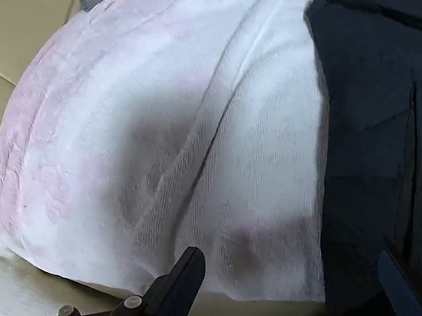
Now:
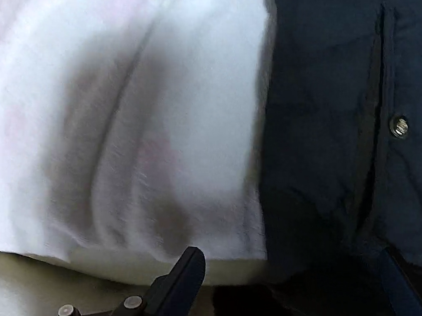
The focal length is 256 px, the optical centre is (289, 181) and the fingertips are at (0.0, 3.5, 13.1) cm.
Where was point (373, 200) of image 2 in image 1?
[412, 250]
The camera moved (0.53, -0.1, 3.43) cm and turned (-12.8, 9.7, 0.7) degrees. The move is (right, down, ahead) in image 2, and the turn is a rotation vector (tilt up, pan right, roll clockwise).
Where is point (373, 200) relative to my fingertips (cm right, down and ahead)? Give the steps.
Match in image 1: (412, 250)
Lens distortion: too large to triangulate
Depth by eye ≈ 15.1 cm
Right of the camera ≈ 5.1 cm
Down from the camera ≈ 1.2 cm
From the fingertips = (right, down, depth) − fingertips = (5.1, 1.2, 15.1) − (0.0, 3.5, 13.1) = (5.1, -2.3, 2.0) cm
If I closed now, would that point be between the fingertips? no
